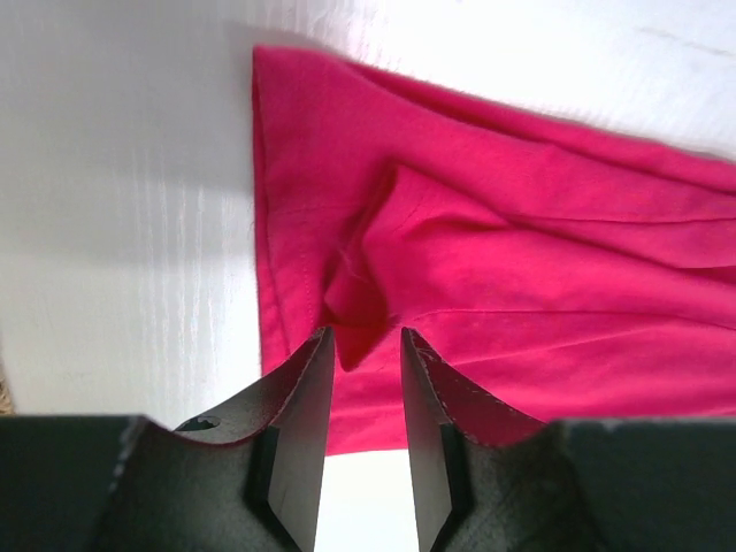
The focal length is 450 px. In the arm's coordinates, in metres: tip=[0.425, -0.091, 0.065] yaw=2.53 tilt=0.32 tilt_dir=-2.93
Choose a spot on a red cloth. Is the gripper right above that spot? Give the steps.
Red cloth: at (558, 253)
Spot straight below the gripper: (347, 276)
Error right in the image ~ 0.087 m
Error up in the image ~ 0.001 m
Image right, in the arm's axes = (cos(yaw), sin(yaw)) = (cos(2.53), sin(2.53)) = (-0.819, 0.574)
Image up, in the arm's axes = (-sin(yaw), cos(yaw)) = (-0.574, -0.819)
Move = error right * image right + error up * image up = 0.087 * (-0.819, 0.574) + 0.001 * (-0.574, -0.819) = (-0.072, 0.049) m
Goal = tip + move = (0.425, -0.091) + (-0.072, 0.049) = (0.353, -0.042) m
Length of the move = sqrt((-0.072)**2 + 0.049**2) = 0.087 m
Lined up (within 0.02 m)? 0.087 >= 0.02, so no
